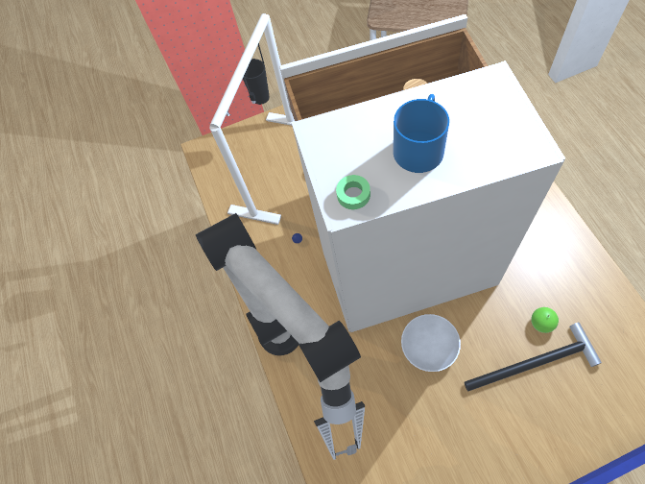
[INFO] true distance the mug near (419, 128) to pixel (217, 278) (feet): 5.3
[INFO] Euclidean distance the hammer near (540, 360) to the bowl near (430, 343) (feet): 0.9
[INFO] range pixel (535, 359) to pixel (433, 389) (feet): 0.9
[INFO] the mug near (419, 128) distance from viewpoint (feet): 3.1
